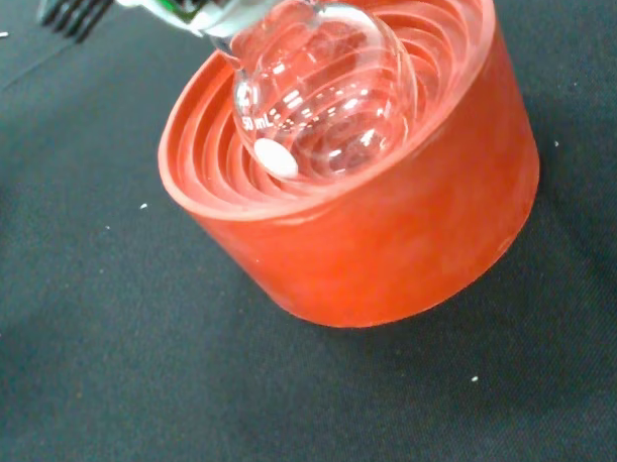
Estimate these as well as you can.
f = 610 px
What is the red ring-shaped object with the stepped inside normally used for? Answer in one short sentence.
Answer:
It is used to hold round-bottom flasks upright.
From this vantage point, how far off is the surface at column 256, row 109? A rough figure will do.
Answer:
roughly 16 centimetres
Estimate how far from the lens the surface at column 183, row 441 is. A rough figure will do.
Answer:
roughly 17 centimetres
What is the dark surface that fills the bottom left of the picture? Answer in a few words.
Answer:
Dark woven cloth
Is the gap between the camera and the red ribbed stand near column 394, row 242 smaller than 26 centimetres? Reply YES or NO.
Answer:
YES
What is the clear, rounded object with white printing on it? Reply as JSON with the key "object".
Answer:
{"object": "round-bottom glass flask"}
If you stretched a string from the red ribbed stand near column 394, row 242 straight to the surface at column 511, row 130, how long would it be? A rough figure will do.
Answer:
roughly 4 centimetres
